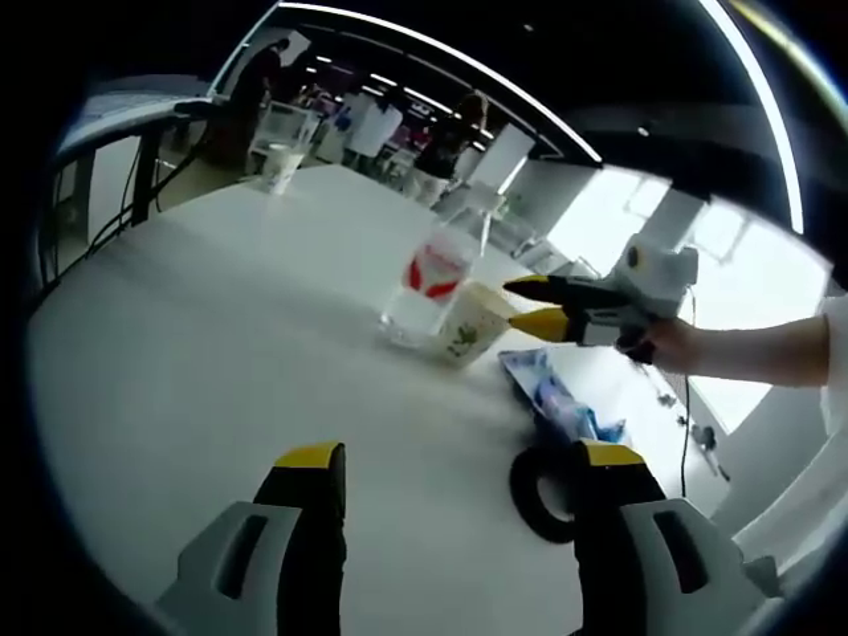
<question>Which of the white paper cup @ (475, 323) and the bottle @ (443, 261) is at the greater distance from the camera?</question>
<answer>the white paper cup</answer>
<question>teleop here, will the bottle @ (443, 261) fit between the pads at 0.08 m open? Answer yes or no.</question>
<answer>yes</answer>
